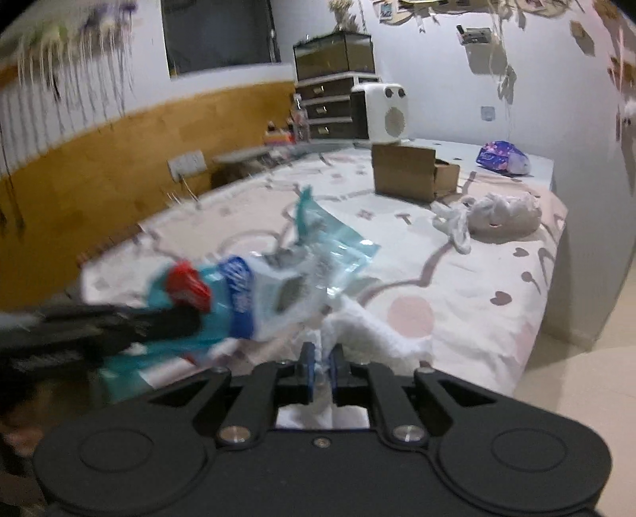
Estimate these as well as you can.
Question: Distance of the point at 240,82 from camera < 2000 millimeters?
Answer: yes

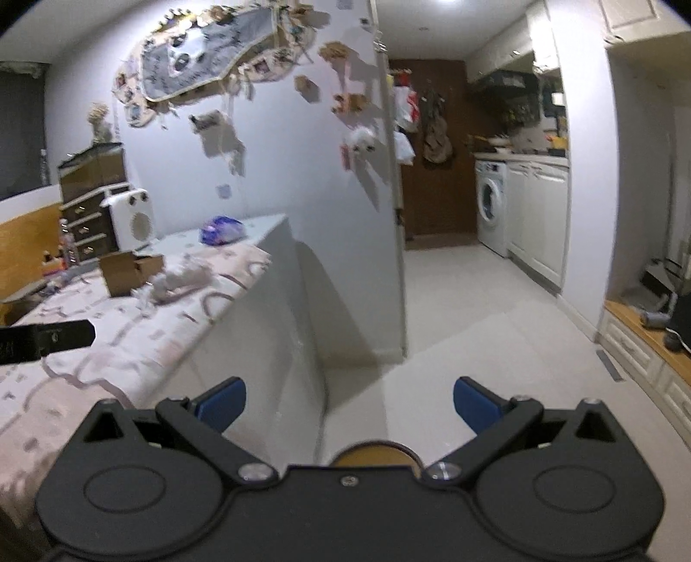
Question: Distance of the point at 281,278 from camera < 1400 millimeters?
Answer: yes

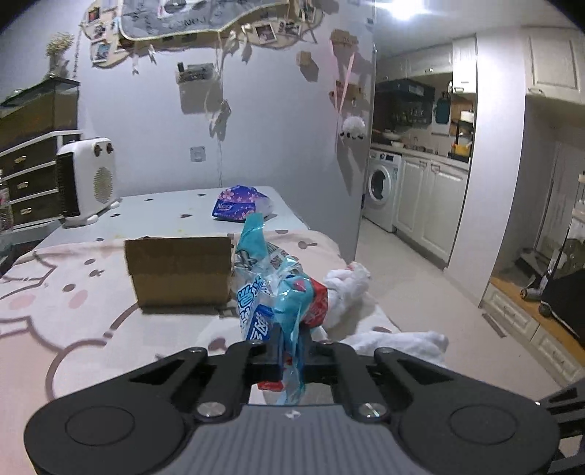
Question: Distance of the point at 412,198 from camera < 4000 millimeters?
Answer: yes

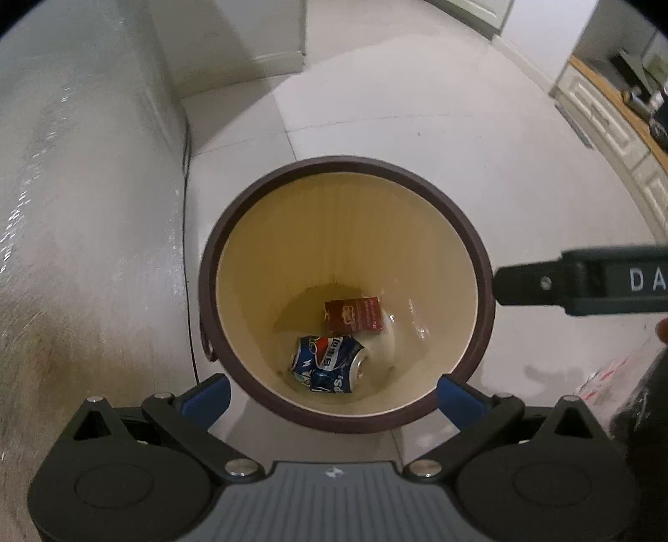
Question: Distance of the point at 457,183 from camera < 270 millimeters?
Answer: no

